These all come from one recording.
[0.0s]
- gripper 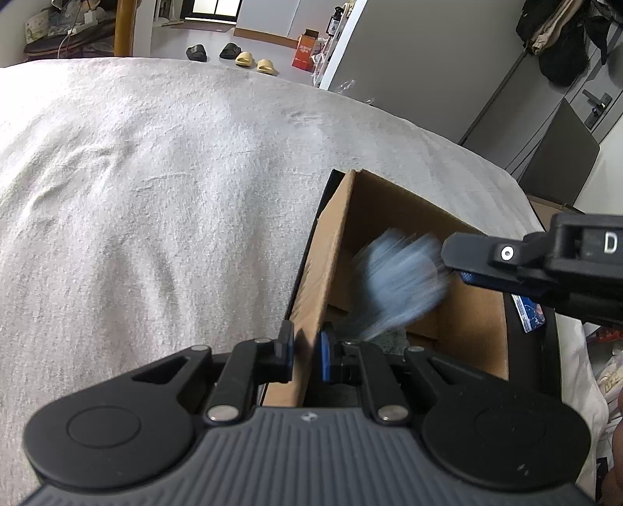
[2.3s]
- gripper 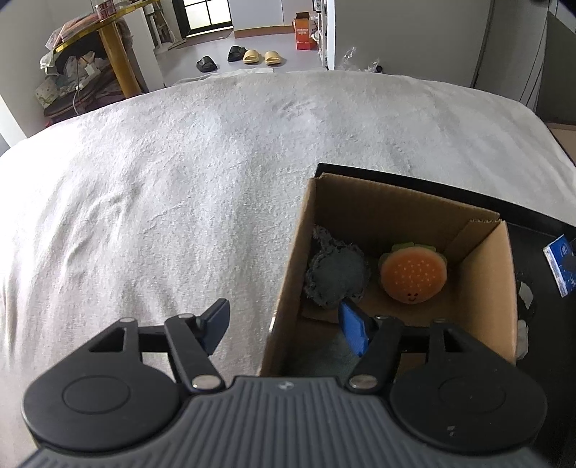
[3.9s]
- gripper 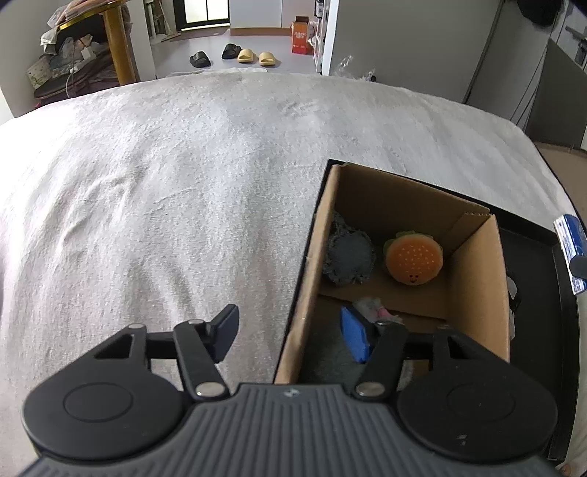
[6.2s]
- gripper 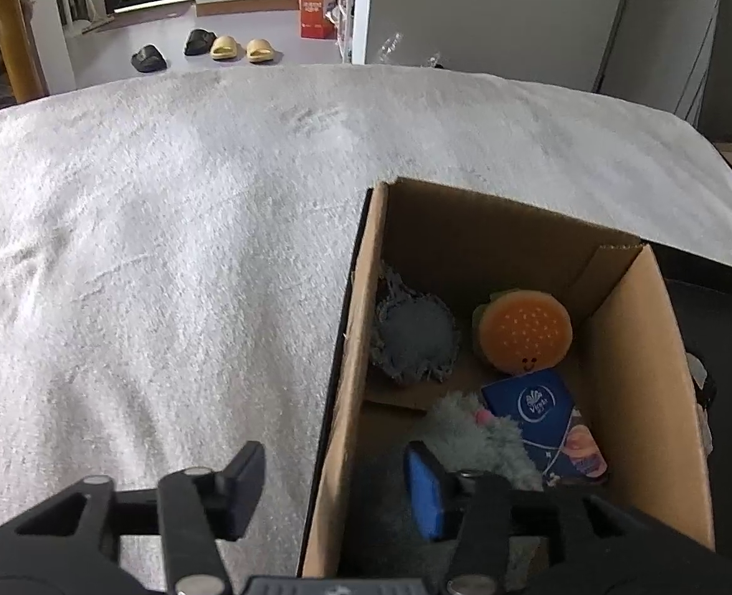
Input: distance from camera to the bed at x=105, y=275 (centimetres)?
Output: about 29.3 centimeters
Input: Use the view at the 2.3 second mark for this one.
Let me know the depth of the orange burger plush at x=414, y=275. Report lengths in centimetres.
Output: about 18.1 centimeters
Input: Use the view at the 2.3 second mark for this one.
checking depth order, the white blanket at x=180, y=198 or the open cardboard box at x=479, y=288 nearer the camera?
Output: the open cardboard box
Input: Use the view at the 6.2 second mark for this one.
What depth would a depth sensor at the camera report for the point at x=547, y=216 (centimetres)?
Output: about 20.9 centimeters
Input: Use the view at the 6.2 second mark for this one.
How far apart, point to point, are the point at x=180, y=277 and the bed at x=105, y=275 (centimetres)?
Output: about 6.1 centimeters
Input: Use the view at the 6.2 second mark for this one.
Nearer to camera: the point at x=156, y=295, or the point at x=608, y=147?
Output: the point at x=156, y=295
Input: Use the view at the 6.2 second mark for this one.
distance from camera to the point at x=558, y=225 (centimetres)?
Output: about 21.2 centimeters
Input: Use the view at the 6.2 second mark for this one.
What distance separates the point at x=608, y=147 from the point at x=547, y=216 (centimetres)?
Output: about 36.8 centimeters
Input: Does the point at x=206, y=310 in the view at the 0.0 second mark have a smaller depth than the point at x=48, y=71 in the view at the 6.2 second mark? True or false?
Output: true
